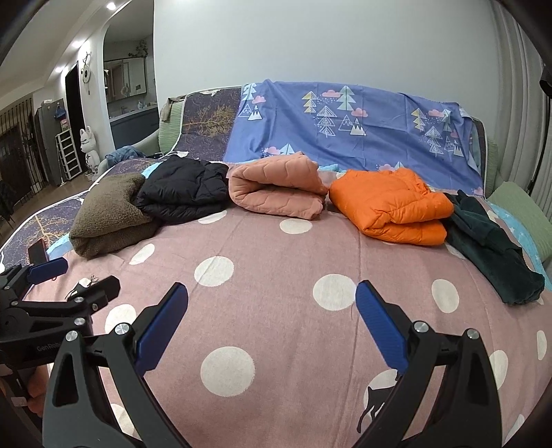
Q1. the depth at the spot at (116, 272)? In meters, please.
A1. 0.369 m

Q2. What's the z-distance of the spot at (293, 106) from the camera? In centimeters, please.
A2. 101.4 cm

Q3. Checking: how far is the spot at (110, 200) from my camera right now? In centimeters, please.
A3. 40.5 cm

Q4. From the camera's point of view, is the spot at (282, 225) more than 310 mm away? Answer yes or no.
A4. yes

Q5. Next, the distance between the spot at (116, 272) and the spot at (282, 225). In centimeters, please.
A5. 39.3 cm

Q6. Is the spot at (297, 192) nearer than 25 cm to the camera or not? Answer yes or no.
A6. no

